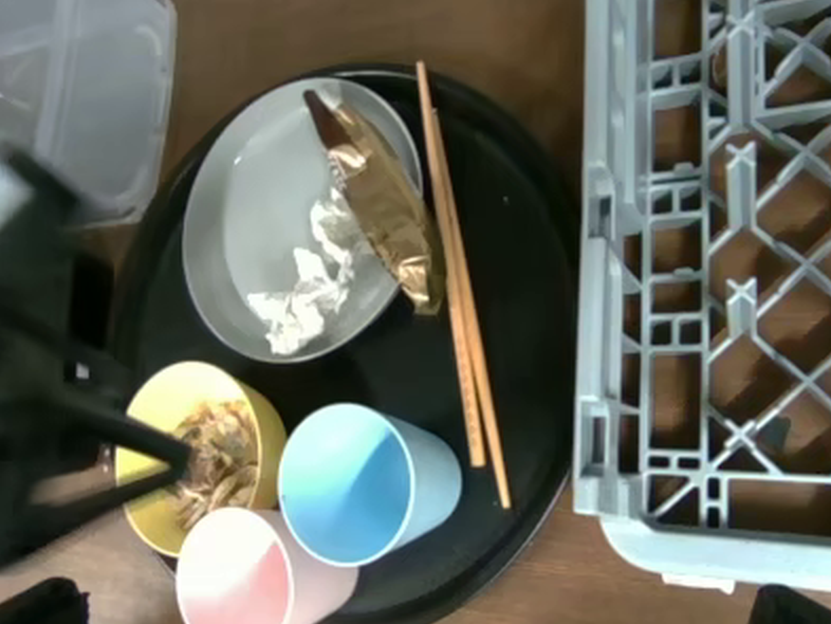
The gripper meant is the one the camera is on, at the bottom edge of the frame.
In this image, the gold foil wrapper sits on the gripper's left.
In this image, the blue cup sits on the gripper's left.
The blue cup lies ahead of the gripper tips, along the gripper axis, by 24.4 cm.
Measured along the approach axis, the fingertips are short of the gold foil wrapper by 32.7 cm.
